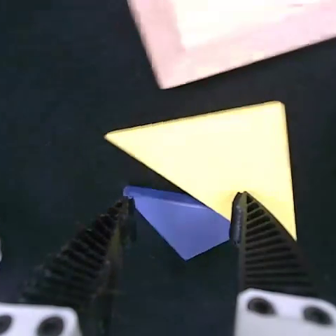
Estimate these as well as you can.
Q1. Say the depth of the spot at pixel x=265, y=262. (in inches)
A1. 3.7

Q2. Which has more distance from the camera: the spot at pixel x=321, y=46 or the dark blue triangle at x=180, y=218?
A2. dark blue triangle at x=180, y=218

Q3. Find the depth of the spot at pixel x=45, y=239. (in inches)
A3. 6.4

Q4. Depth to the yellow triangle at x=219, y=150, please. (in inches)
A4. 5.0

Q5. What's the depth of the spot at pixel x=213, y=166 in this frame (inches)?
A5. 5.1

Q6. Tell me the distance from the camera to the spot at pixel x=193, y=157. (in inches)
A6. 5.0

